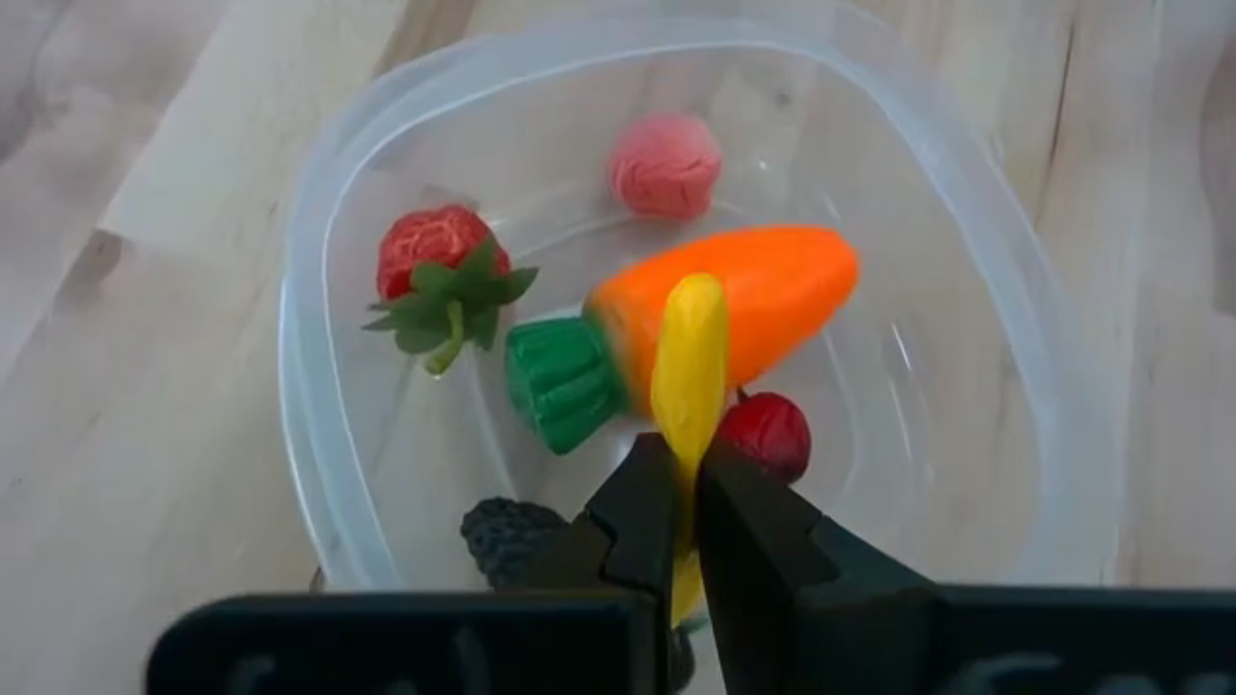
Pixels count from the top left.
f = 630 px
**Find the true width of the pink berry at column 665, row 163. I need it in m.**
Around 0.032 m across.

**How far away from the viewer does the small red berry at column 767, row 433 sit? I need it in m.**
Close to 0.165 m.

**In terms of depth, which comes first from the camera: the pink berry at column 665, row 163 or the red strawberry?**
I'd say the red strawberry.

